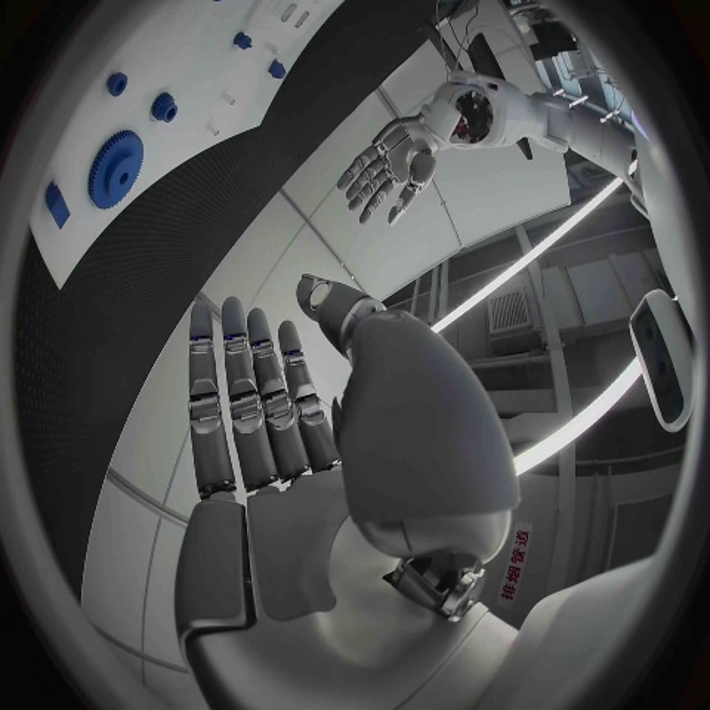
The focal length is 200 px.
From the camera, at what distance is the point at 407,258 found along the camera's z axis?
1465 millimetres

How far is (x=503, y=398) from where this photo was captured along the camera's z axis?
1.877 meters

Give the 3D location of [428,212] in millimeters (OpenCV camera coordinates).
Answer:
(586, -850, 1282)

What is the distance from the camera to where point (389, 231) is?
1.385 m

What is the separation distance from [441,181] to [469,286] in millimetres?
2207

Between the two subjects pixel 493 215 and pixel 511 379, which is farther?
pixel 511 379

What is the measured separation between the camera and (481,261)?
9.334 feet

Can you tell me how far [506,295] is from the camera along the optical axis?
7.431 ft

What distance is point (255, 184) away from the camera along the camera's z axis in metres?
0.477

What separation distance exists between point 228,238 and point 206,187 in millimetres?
374

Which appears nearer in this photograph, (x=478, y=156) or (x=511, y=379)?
(x=478, y=156)

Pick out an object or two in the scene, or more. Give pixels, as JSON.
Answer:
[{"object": "gear", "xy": [117, 167]}]

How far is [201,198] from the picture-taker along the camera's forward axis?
0.269 meters

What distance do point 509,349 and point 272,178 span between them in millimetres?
2996

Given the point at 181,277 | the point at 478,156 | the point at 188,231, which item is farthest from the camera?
the point at 478,156

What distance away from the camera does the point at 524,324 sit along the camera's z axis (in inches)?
77.98

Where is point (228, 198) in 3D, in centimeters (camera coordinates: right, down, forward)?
(-29.8, -30.8, 38.2)

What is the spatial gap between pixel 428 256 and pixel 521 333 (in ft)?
5.778
